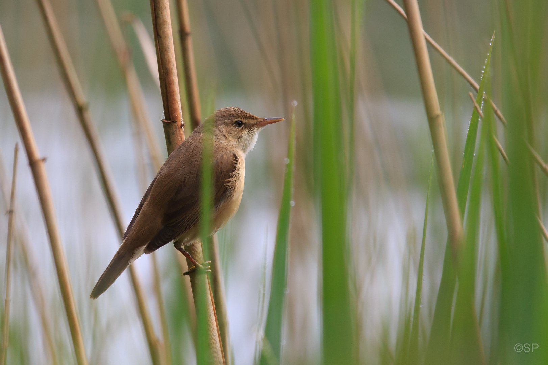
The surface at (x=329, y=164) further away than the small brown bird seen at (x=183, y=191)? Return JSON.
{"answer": false}

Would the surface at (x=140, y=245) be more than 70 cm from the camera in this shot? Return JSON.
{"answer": false}

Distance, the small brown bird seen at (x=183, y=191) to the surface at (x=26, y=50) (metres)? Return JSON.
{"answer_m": 0.152}

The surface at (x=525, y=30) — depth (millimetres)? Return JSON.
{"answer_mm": 188}

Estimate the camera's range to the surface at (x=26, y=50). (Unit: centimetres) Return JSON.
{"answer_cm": 40.2}

